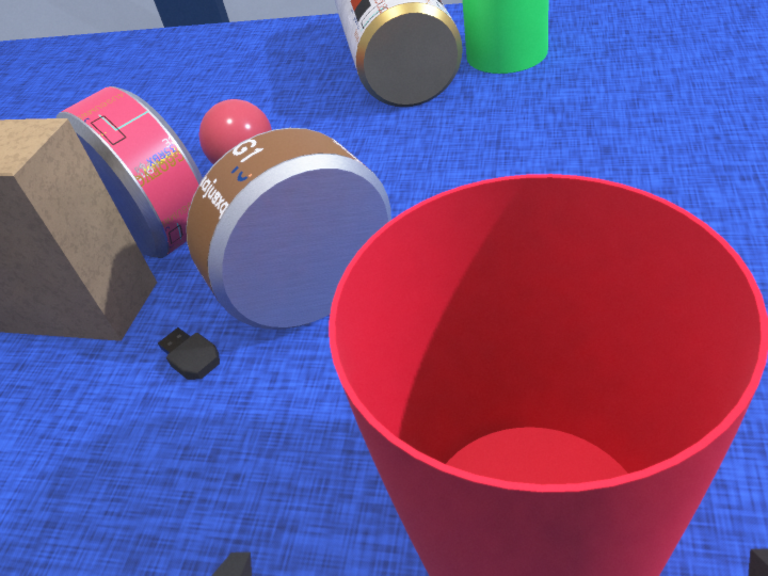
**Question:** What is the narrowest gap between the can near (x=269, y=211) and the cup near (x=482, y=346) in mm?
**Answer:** 84 mm.

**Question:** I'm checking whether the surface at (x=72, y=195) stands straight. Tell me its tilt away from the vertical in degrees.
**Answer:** 0 deg.

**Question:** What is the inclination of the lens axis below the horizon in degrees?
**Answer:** 44 deg.

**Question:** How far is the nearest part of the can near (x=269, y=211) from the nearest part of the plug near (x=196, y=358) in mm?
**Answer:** 20 mm.

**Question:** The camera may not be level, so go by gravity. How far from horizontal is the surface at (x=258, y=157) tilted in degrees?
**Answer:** 4 deg.

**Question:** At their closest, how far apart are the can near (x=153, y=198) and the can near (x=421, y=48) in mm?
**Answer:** 131 mm.

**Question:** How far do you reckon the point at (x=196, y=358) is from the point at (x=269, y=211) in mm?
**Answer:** 81 mm.

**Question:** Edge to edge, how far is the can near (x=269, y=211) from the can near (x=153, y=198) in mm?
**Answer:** 38 mm.

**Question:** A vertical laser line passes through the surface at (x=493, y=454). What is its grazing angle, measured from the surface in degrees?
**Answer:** 90 deg.

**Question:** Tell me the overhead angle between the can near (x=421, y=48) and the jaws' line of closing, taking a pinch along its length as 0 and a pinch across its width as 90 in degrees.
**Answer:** 80 deg.

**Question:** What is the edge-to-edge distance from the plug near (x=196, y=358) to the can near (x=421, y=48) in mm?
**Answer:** 195 mm.

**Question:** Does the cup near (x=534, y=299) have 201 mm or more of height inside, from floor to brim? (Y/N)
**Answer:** N.

